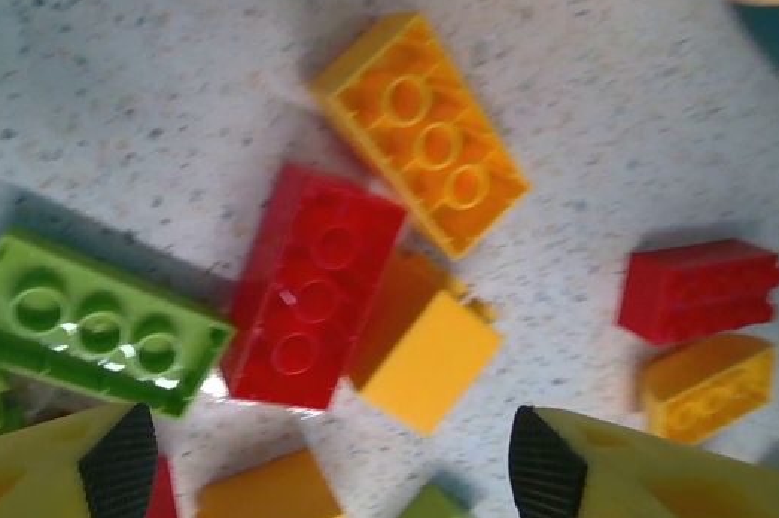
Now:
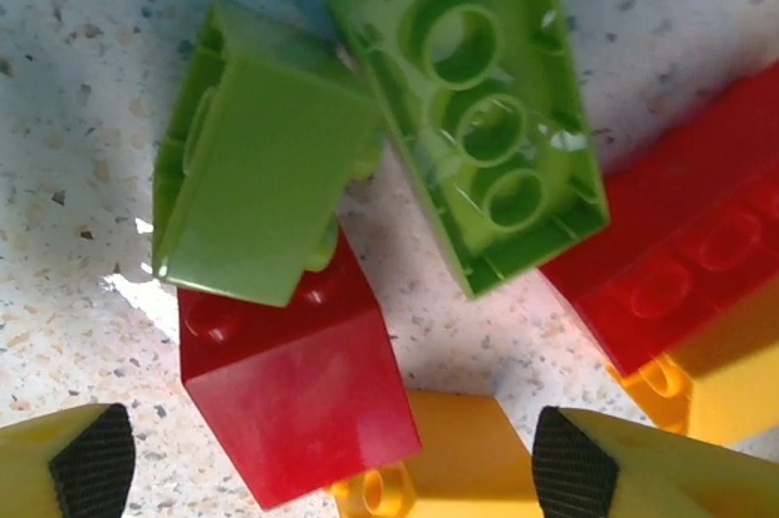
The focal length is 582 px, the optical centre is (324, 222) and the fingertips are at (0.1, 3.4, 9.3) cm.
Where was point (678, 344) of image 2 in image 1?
[342, 371]
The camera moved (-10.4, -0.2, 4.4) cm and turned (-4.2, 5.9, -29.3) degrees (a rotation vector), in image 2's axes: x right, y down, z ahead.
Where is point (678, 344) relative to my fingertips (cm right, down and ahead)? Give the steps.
In image 1: (342, 371)
Lens distortion: small
With the camera's turn undone = (342, 371) rotated by (4.2, -5.9, 29.3) degrees = (221, 304)
Shift in x = 221 − 678 = -457 px
Pixels from centre = 221 − 324 = -103 px
Depth = (focal length × move right − pixels from centre × move ahead) / shift = (582 × (-10.4) − (-103) × 4.4) / (-457) = (-6052.8 − (-453.2)) / (-457) = -5599.6 / (-457) = 12.3 cm
Right of the camera = (x − centre x) × depth / focal length = (678 − 324) × 12.3 / 582 = 7.5 cm
Down from the camera = (y − centre y) × depth / focal length = (344 − 222) × 12.3 / 582 = 2.6 cm
From the fingertips = (right, down, depth) − fingertips = (7.5, 2.6, 12.3) − (0.1, 3.4, 9.3) = (7.4, -0.8, 3.0) cm
If I closed now, would that point be between the fingertips? no
